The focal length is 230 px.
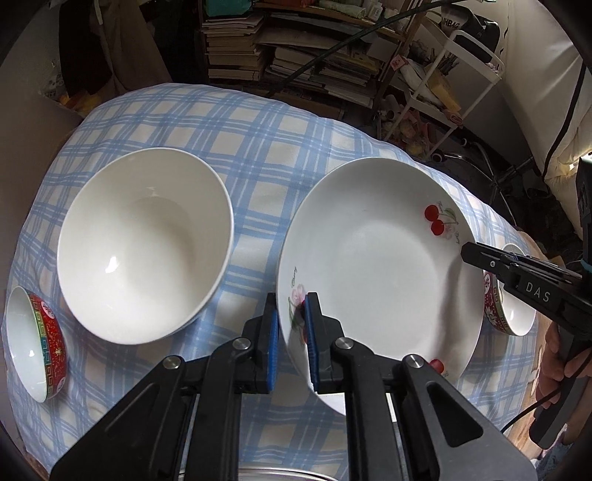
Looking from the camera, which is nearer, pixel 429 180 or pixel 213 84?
pixel 429 180

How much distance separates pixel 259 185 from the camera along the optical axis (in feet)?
0.65

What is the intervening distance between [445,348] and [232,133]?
286 millimetres

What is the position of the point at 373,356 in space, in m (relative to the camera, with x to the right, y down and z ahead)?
(0.028, 0.039, 0.067)

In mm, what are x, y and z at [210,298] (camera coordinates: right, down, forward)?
(-44, 31, 114)

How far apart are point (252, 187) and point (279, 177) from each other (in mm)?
27

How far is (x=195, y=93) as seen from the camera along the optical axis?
0.802 ft

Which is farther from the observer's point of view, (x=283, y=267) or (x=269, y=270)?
(x=269, y=270)

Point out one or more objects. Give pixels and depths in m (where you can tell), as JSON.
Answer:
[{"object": "large white bowl", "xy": [144, 241], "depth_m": 0.167}, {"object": "blue checked tablecloth", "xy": [259, 155], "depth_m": 0.209}, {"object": "small red patterned bowl", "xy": [37, 337]}, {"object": "white cherry-print plate", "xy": [381, 274], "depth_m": 0.156}]

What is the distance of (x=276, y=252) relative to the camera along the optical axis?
0.595 feet

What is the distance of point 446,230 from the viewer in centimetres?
17.2

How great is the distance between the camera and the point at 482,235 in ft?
0.74

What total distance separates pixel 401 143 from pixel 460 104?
289 millimetres

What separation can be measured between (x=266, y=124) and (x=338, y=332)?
219 mm

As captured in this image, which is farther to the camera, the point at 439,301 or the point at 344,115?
the point at 344,115

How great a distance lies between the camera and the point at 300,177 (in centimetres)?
20.6

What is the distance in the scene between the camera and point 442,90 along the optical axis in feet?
1.41

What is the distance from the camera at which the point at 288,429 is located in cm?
13.9
